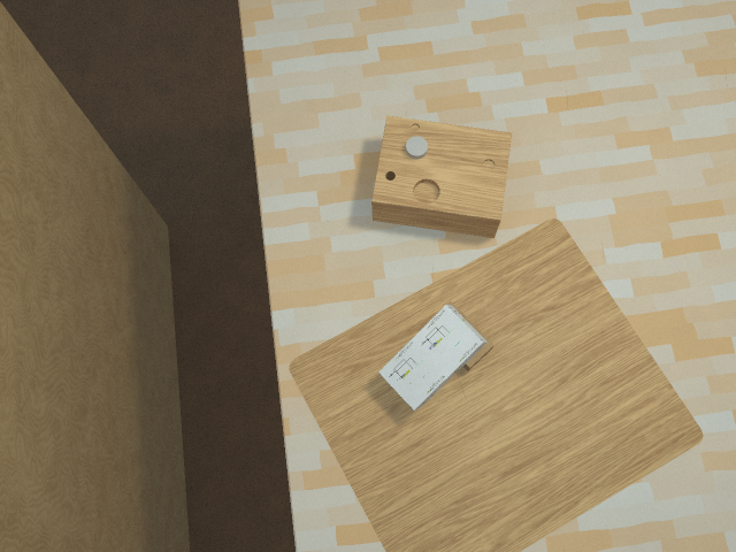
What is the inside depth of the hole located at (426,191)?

1.0 cm.

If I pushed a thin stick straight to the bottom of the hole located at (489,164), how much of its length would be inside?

0.4 cm.

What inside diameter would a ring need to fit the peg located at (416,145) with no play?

2.6 cm.

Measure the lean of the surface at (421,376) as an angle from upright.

71 degrees.

